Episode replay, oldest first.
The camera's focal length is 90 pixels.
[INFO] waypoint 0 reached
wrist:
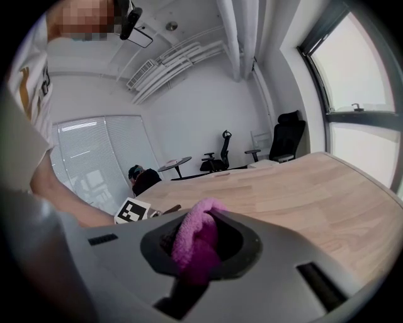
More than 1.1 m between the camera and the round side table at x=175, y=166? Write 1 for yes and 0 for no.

1

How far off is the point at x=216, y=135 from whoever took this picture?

2.09 m

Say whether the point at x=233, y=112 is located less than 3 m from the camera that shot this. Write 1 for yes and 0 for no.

1

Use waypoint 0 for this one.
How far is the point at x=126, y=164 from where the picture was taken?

1.84 m

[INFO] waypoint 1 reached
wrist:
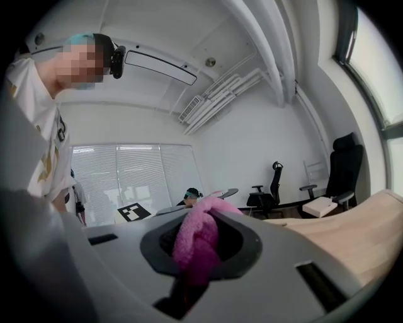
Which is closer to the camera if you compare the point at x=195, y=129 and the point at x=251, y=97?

The point at x=251, y=97

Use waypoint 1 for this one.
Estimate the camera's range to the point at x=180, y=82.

1.88 m

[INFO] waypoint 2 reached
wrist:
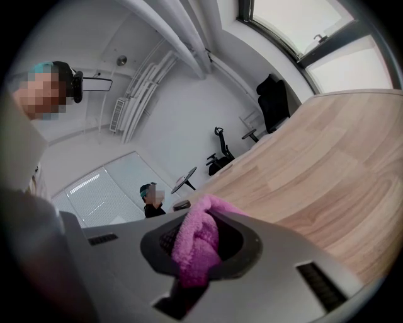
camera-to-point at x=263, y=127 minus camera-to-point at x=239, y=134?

-0.35 m

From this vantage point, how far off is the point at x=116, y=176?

1.75 m

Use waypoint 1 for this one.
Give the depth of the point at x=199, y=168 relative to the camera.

2.99 m

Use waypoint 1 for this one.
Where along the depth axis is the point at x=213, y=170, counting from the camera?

2.77 m

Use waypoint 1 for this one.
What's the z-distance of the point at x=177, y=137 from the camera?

2.82 m

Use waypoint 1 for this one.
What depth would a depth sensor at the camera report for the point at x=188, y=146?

3.00 m

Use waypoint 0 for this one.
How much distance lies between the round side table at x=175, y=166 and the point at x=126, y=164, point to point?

1.28 m

